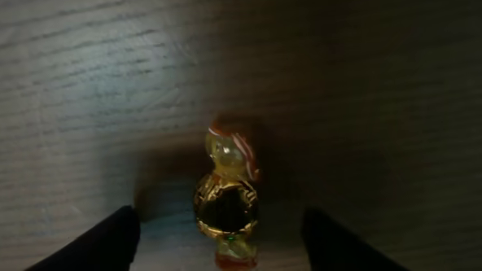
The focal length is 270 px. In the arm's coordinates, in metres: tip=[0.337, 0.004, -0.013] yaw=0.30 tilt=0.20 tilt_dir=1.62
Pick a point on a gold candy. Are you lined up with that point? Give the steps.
Gold candy: pixel (225, 191)
Going straight down, the gripper lands at: (224, 208)
Offset right in the picture: about -0.001 m
Offset up in the picture: about 0.016 m
Picture right, in the arm's axes = (cos(yaw), sin(yaw)) = (cos(0.30), sin(0.30)) = (0.955, 0.296)
Picture up, in the arm's axes = (-sin(yaw), cos(yaw)) = (-0.296, 0.955)
Move = offset right * picture right + offset up * picture up = -0.001 * (0.955, 0.296) + 0.016 * (-0.296, 0.955) = (-0.006, 0.015) m
New position = tip + move = (0.337, 0.004) + (-0.006, 0.015) = (0.331, 0.019) m
Distance to move = sqrt((-0.006)^2 + 0.015^2) = 0.016 m
Lined up (within 0.02 m)? 0.016 < 0.02, so yes
